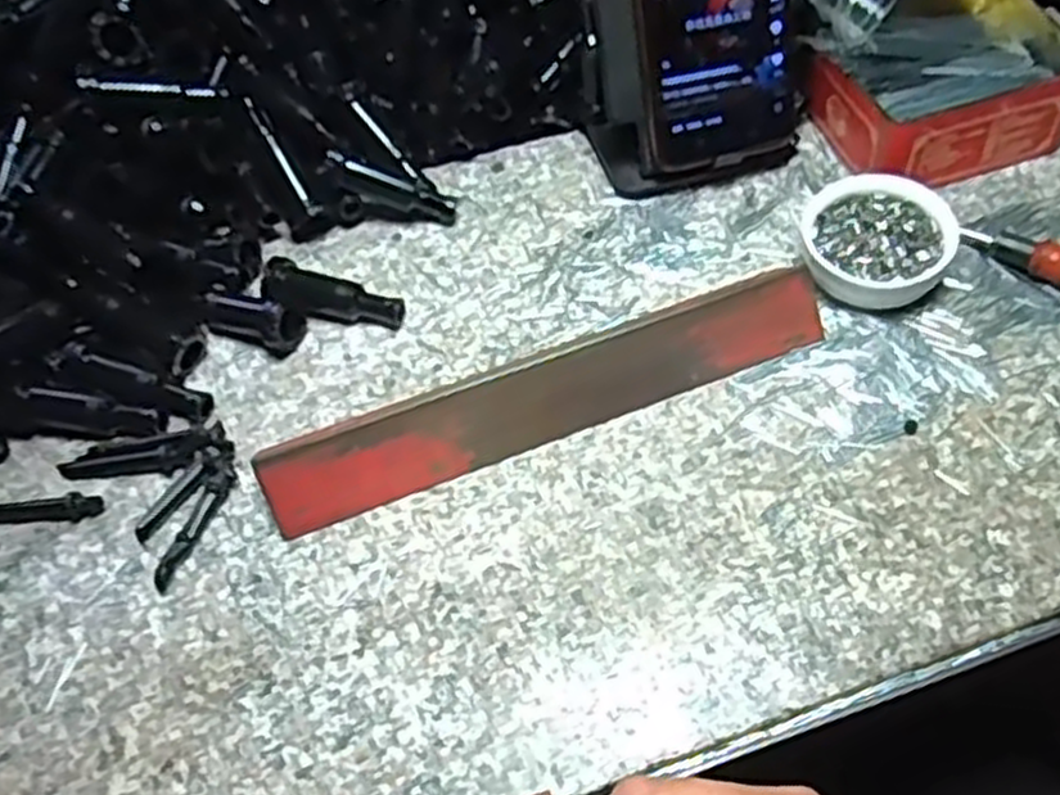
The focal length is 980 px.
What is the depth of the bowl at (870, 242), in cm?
47.7
